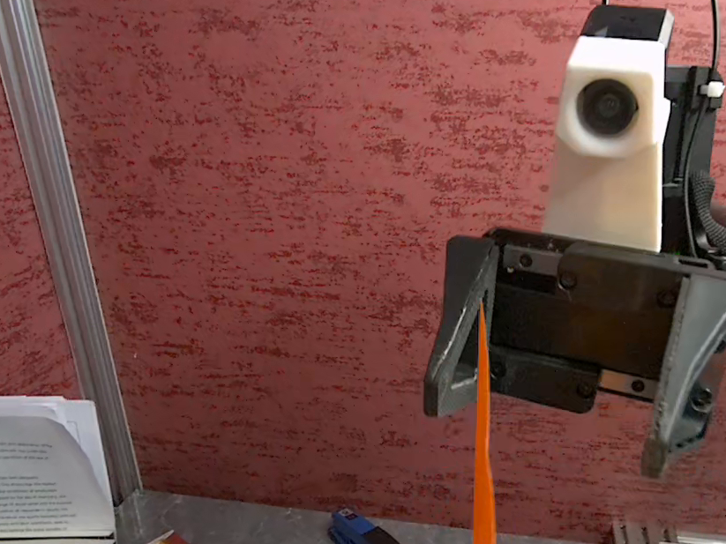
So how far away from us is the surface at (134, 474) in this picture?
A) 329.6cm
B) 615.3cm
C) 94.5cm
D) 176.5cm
C
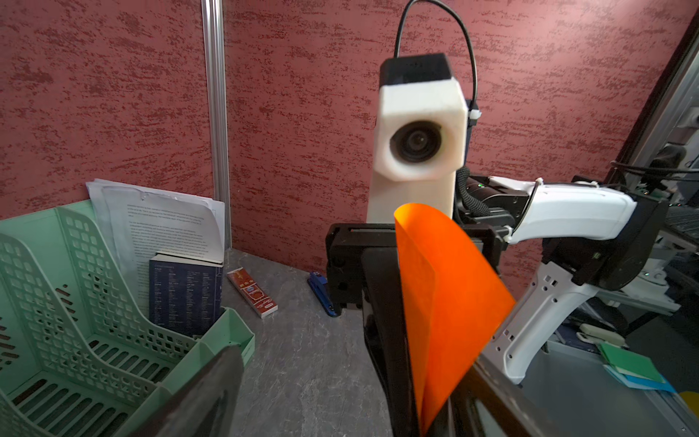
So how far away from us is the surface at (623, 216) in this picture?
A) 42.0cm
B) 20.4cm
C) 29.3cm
C
